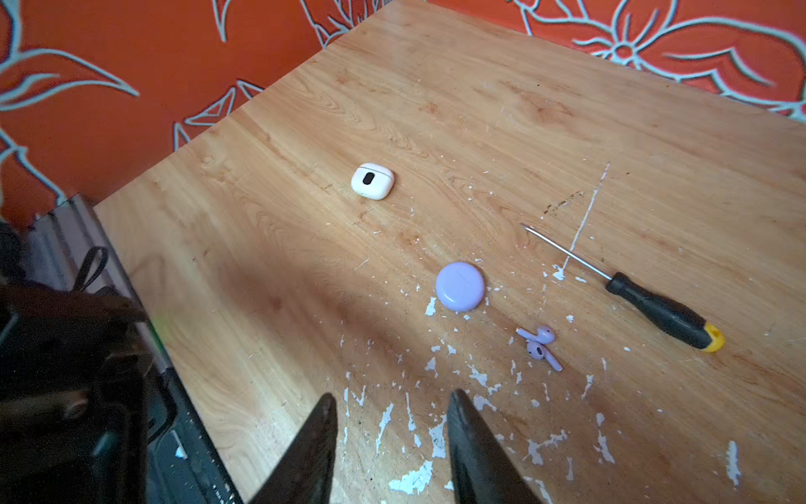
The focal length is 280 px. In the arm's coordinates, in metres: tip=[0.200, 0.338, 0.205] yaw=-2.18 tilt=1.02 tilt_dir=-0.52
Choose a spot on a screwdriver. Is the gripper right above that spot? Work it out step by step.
Screwdriver: at (676, 319)
Spot straight below the gripper: (422, 419)
Error right in the image ≈ 0.229 m
Error up in the image ≈ 0.067 m
Image right, in the arm's axes = (cos(yaw), sin(yaw)) = (cos(-2.18), sin(-2.18)) = (-0.572, -0.820)
Image up, in the arm's axes = (-sin(yaw), cos(yaw)) = (0.820, -0.572)
Move = error right · image right + error up · image up = 0.229 · (-0.572, -0.820) + 0.067 · (0.820, -0.572) = (-0.076, -0.226) m
Target = tip + move = (0.200, 0.338) + (-0.076, -0.226) = (0.124, 0.112) m
Distance to move = √((-0.076)² + (-0.226)²) = 0.238 m
Lined up (within 0.02 m)? 0.238 ≥ 0.02, so no
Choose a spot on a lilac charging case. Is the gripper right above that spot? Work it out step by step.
Lilac charging case: at (460, 280)
Spot straight below the gripper: (422, 419)
Error right in the image ≈ 0.047 m
Error up in the image ≈ 0.114 m
Image right, in the arm's axes = (cos(yaw), sin(yaw)) = (cos(-2.18), sin(-2.18)) = (-0.572, -0.820)
Image up, in the arm's axes = (-sin(yaw), cos(yaw)) = (0.820, -0.572)
Move = error right · image right + error up · image up = 0.047 · (-0.572, -0.820) + 0.114 · (0.820, -0.572) = (0.067, -0.104) m
Target = tip + move = (0.200, 0.338) + (0.067, -0.104) = (0.267, 0.234) m
Distance to move = √(0.067² + (-0.104)²) = 0.124 m
Lined up (within 0.02 m)? 0.124 ≥ 0.02, so no
